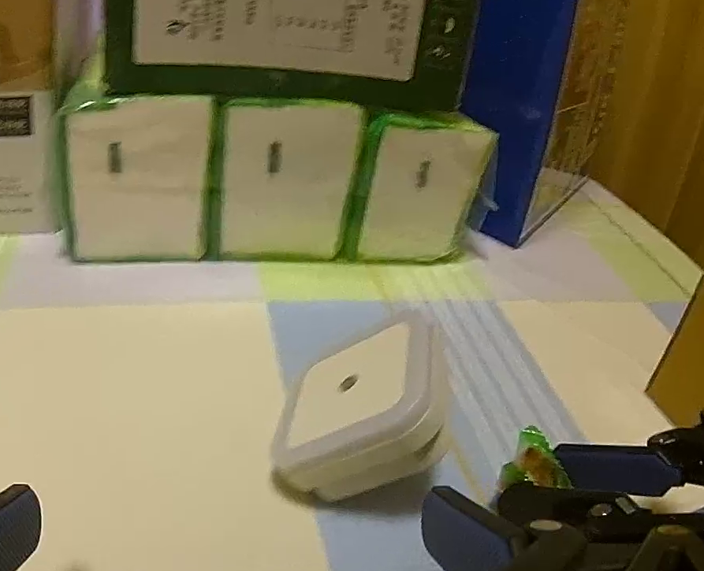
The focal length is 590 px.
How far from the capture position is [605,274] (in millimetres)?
440

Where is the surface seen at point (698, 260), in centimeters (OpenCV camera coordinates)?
(62.7, -6.0, 92.5)

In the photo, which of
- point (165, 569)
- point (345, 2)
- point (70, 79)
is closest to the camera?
point (165, 569)

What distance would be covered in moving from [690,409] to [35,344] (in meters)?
0.343

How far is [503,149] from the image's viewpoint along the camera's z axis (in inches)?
16.22

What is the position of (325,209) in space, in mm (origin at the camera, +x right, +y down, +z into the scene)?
(-15, -44, 340)

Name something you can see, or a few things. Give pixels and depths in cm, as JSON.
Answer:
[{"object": "checked tablecloth", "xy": [107, 400], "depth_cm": 22.7}, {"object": "tilted white plug adapter", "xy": [359, 416], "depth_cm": 19.0}]

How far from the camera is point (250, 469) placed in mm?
216

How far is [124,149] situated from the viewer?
0.281 metres

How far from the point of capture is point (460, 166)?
0.351m

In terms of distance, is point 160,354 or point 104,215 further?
point 104,215

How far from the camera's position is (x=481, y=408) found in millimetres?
276

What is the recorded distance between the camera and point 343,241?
1.182ft

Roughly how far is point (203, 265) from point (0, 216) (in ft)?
0.424

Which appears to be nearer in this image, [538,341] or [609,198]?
[538,341]

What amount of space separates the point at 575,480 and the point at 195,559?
147mm

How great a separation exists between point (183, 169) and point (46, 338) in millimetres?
113

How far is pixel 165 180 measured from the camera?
11.76 inches
